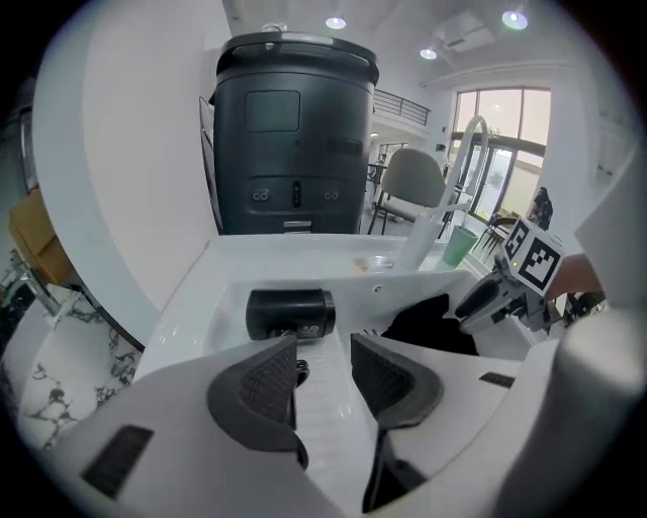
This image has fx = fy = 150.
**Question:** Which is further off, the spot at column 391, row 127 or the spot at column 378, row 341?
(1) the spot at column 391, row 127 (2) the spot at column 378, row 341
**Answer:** 1

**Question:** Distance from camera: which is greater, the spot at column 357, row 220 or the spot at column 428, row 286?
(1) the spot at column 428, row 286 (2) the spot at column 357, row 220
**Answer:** 2

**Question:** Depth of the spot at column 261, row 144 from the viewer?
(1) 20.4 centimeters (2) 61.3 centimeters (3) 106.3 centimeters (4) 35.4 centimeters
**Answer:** 4

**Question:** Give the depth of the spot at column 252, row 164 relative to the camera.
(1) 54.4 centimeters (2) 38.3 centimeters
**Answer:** 2

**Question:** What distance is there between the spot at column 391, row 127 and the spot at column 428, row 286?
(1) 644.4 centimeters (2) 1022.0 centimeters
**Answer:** 1

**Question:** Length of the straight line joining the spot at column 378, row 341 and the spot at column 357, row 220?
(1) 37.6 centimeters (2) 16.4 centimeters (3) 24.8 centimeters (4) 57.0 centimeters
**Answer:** 4

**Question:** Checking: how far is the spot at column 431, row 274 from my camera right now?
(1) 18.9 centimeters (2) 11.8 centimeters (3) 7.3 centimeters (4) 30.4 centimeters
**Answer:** 4

